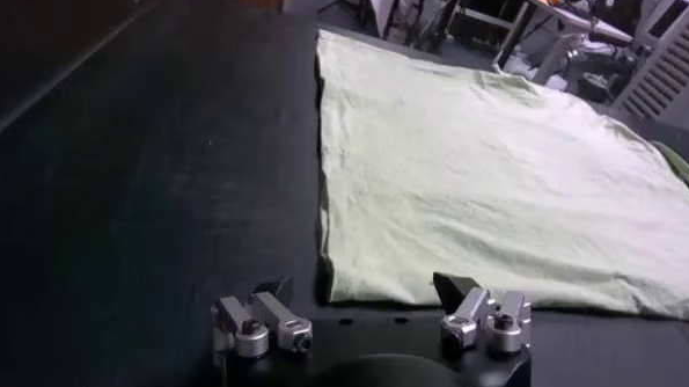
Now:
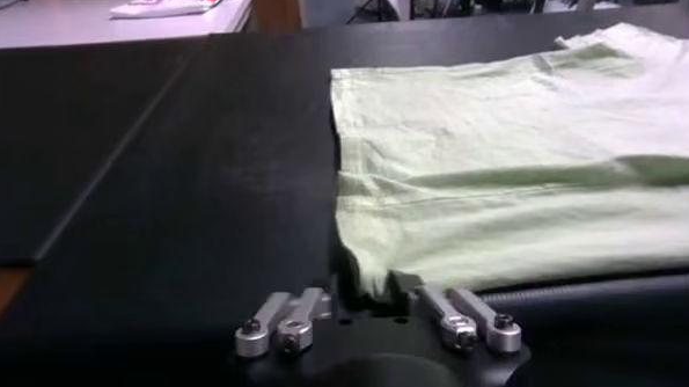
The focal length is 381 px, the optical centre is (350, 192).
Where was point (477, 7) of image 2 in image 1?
[449, 37]
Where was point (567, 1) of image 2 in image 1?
[528, 62]
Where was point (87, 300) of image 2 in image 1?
out of view
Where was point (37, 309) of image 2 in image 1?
out of view
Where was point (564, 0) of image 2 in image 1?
[525, 60]
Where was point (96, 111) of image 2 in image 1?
[6, 30]
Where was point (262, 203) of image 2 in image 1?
[203, 226]
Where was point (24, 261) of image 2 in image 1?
out of view
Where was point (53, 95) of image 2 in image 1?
out of view
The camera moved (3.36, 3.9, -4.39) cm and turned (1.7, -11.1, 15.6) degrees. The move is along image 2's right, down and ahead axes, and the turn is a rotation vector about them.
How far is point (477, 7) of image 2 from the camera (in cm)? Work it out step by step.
In image 1: (449, 37)
Lens distortion: small
With the camera's turn undone = (449, 37) rotated by (-1.7, 11.1, -15.6) degrees = (482, 9)
Parallax in x = 482 - 477 = 5 px, too small to triangulate
Estimated depth ≈ 376.2 cm
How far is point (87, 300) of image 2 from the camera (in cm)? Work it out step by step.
In image 1: out of view, so can't triangulate
Estimated depth ≈ 23.3 cm
